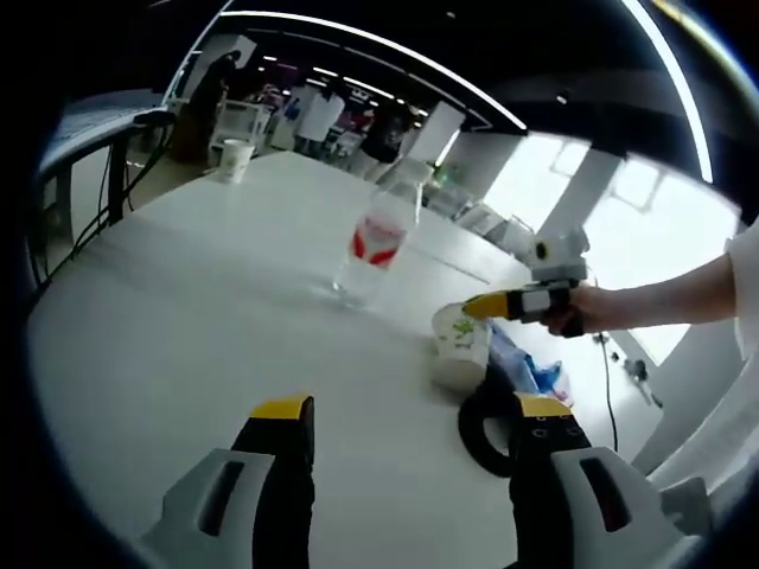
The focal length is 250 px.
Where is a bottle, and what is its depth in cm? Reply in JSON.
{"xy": [388, 222], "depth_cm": 23.5}
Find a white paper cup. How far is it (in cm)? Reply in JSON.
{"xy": [238, 151], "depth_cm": 35.2}
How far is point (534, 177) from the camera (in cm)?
326.5
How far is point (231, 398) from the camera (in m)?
0.14
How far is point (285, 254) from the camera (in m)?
0.31
